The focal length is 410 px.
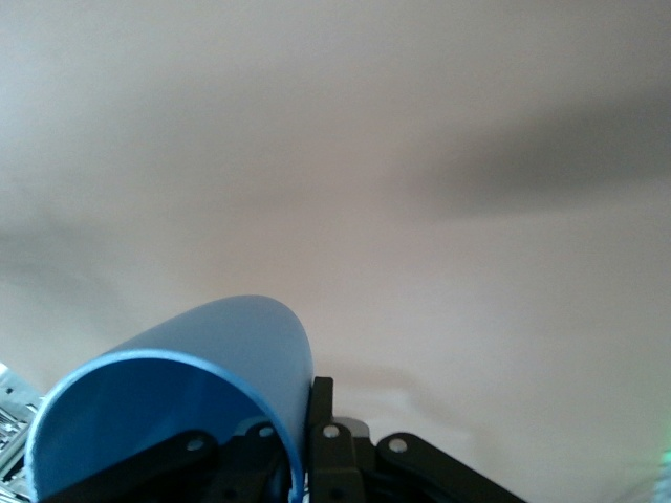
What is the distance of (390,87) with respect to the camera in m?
0.321

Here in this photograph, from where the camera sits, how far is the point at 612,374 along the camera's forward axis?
43.9 centimetres

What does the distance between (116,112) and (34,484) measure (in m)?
0.414

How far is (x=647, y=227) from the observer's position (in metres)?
0.325

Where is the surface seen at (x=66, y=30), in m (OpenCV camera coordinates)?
(-0.262, -0.215, 0.388)

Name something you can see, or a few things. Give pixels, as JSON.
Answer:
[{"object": "cup", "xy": [199, 368]}]

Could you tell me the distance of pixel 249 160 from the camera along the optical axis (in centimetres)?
41.6

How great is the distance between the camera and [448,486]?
9.3cm

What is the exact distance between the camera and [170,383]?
16.9 cm

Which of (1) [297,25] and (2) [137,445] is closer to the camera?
(2) [137,445]

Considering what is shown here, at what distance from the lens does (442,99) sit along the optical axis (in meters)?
0.314

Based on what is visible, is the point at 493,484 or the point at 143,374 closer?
the point at 493,484

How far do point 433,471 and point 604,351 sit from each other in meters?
0.416

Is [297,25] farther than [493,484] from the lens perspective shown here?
Yes

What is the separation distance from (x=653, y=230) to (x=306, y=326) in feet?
1.330

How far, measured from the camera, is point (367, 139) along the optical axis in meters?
0.356

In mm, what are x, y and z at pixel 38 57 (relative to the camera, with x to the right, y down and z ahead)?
(-313, -205, 420)

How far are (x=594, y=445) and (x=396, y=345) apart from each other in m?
0.297
